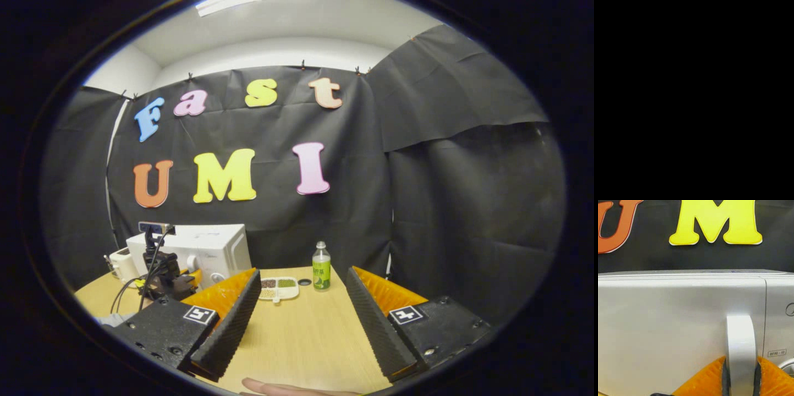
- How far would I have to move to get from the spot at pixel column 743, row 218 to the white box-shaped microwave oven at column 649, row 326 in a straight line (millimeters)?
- Best guess: 527 millimeters.
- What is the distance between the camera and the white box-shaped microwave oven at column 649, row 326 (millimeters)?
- Depth: 139 millimeters.
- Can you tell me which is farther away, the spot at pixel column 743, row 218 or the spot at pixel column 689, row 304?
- The spot at pixel column 743, row 218, I'd say.
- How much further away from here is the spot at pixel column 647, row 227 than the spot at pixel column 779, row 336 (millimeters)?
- The spot at pixel column 647, row 227 is 415 millimeters farther back.
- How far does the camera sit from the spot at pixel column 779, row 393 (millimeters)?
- Its depth is about 76 millimeters.
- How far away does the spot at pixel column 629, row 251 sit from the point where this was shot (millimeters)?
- That's 554 millimeters.
